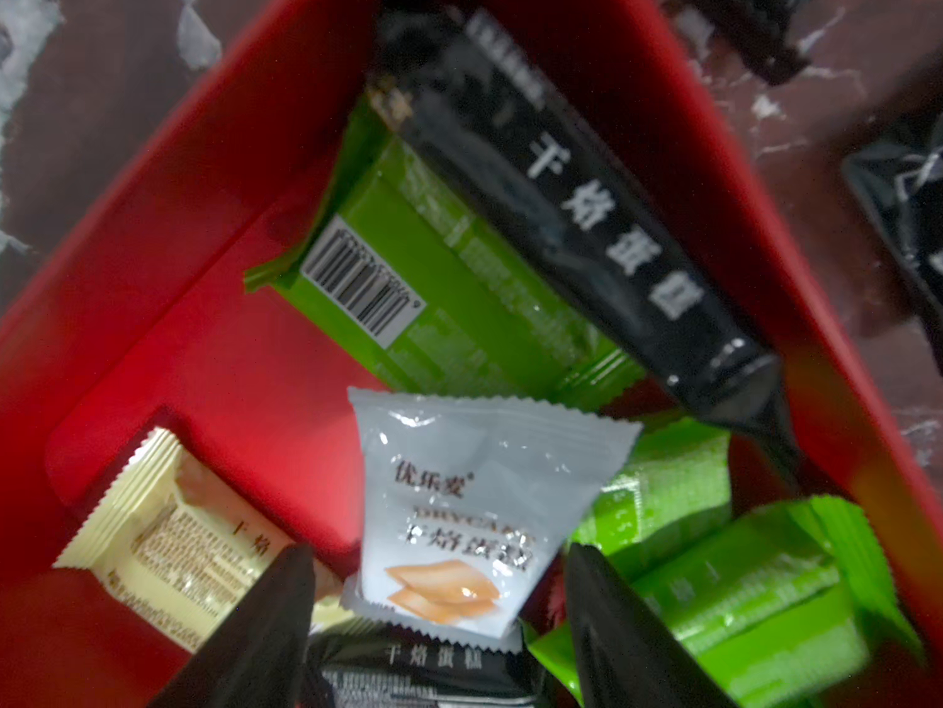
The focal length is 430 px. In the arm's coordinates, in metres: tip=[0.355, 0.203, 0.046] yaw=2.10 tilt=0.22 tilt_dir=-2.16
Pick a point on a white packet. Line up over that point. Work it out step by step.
White packet: at (471, 502)
Going straight down, the gripper lands at: (441, 545)
Gap right in the picture: about 0.007 m
Gap up in the picture: about 0.011 m
Picture right, in the arm's axes = (cos(yaw), sin(yaw)) = (cos(2.10), sin(2.10)) = (-0.505, 0.863)
Picture up, in the arm's axes = (-sin(yaw), cos(yaw)) = (-0.863, -0.505)
Move = gap right * picture right + gap up * picture up = 0.007 * (-0.505, 0.863) + 0.011 * (-0.863, -0.505) = (-0.013, 0.000) m
Target = tip + move = (0.355, 0.203) + (-0.013, 0.000) = (0.342, 0.203) m
Length of the move = sqrt((-0.013)^2 + 0.000^2) = 0.013 m
Lined up to begin with (within 0.02 m)? 0.013 < 0.02, so yes
